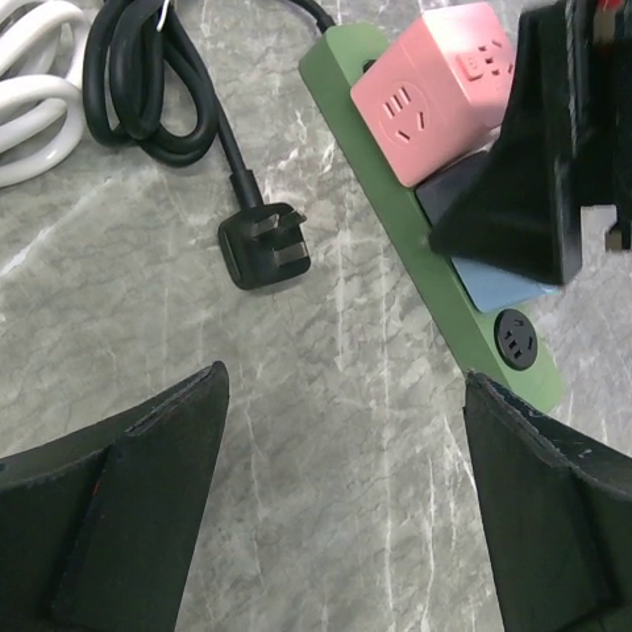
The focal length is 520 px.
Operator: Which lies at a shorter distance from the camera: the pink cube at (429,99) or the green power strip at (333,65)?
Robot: the pink cube
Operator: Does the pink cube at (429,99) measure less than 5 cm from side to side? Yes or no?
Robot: no
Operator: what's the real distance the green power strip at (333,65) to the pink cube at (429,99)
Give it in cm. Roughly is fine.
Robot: 7 cm
